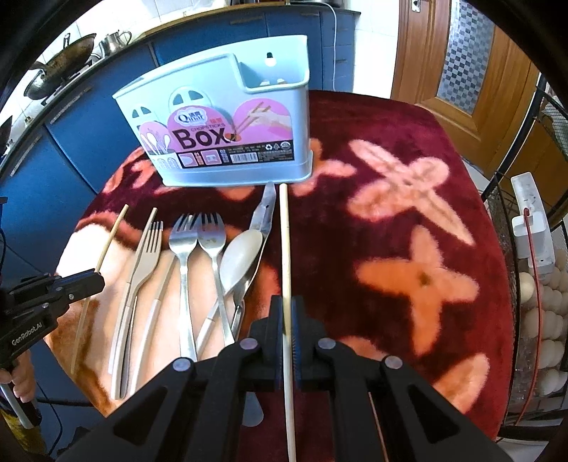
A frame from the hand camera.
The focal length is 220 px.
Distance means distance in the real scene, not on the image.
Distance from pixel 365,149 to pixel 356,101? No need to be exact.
Around 16cm.

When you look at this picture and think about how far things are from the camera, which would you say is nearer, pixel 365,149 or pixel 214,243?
Pixel 214,243 is the nearer one.

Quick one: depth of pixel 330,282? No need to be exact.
Estimated at 15cm.

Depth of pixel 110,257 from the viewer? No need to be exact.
The depth is 19cm.

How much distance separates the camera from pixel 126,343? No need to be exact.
14cm from the camera.

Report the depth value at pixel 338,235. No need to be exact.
The camera is 17cm from pixel 338,235.

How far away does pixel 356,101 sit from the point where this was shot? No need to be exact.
I'd estimate 31cm.

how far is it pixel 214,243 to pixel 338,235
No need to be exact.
~10cm

